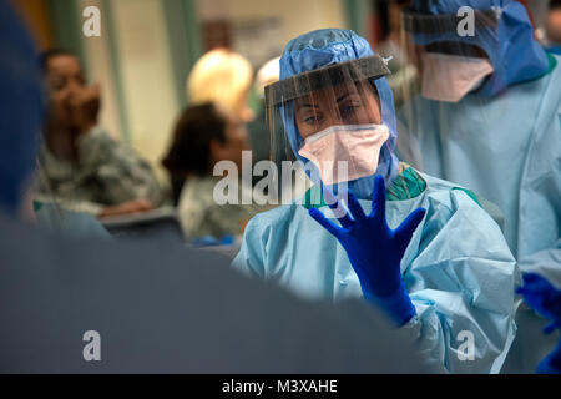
What's the depth to the blue protective gown near (x=430, y=271)? (Unit: feet) Answer: About 7.5 ft.
How far away from the viewer does the disposable head cover near (x=333, y=101) sit? (Unit: feet) Answer: Looks like 7.4 ft.
how far apart the blue nitrile glove near (x=375, y=251) and the blurred seated person near (x=86, y=150)
(Unit: feet) Answer: Best guess: 7.4 ft.
Is the spot at pixel (x=421, y=279) at less than 4 ft from the camera? Yes or no? Answer: No
I want the one farther from the camera, the spot at pixel (x=421, y=116) or the blue nitrile glove near (x=375, y=251). Answer: the spot at pixel (x=421, y=116)
The blurred seated person near (x=86, y=150) and the white surgical mask near (x=345, y=151): which is further from the camera? Answer: It would be the blurred seated person.
What distance is the spot at pixel (x=429, y=333) from the camera at? (Unit: feet) Answer: Its depth is about 7.1 ft.
Estimate how far from the lens the spot at pixel (x=451, y=211) is. (Unit: feet) Answer: The camera is 7.6 ft from the spot at pixel (x=451, y=211).
